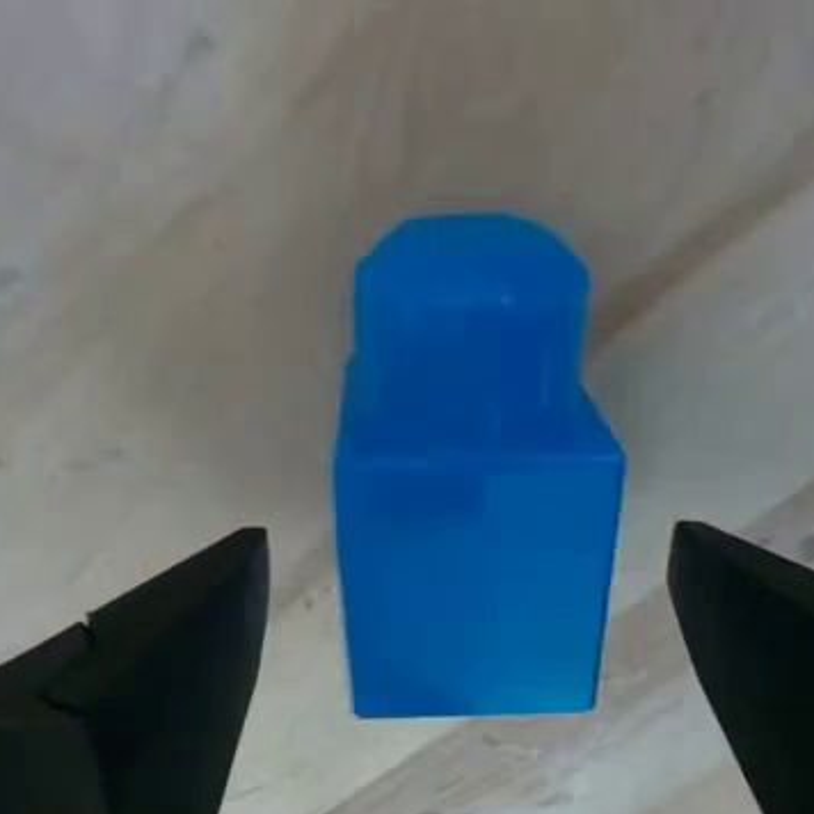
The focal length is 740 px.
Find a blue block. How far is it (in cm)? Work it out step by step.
Pixel: (474, 479)
Endpoints: (332, 467), (625, 462)
Apparent size = sqrt((625 - 332)^2 + (467 - 462)^2) = 293 px
Real size: about 3.0 cm
Distance = focal length * real size / apparent size = 740 * 3.0 / 293 = 7.6 cm
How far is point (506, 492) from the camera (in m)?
0.077
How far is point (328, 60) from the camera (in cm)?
8.9
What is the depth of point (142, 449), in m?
0.115
